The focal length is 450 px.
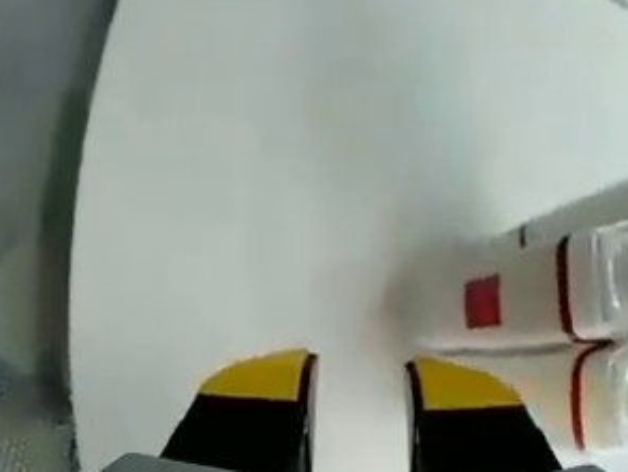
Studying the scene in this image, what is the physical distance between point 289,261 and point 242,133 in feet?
0.17

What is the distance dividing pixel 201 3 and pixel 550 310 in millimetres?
172

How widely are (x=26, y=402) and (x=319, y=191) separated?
135mm

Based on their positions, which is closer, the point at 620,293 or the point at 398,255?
the point at 620,293

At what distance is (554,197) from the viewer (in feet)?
0.73

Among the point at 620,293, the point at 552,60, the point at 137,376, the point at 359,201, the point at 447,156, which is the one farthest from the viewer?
the point at 552,60

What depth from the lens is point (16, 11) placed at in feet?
0.46

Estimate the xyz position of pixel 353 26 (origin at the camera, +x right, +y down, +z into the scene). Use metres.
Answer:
(0.017, -0.097, 0.195)

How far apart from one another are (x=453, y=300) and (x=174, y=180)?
0.334 feet

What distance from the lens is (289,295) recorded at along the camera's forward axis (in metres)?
0.16

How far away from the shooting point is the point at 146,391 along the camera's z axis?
13.7 cm

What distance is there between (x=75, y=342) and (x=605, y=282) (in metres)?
0.15

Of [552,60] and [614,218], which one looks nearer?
[614,218]

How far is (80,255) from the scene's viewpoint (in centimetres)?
13.7

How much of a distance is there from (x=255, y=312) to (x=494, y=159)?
13.8 cm

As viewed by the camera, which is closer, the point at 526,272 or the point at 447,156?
the point at 526,272

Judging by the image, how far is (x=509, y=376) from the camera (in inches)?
4.58

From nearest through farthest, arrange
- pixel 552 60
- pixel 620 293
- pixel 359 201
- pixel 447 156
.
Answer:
pixel 620 293
pixel 359 201
pixel 447 156
pixel 552 60

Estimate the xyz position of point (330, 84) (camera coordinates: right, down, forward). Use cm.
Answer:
(0.6, -6.4, 18.4)

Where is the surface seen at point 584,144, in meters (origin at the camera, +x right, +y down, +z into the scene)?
(0.168, -0.052, 0.243)

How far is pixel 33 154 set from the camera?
0.461 feet

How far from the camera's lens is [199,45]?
0.544ft

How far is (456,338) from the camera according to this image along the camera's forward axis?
0.447ft
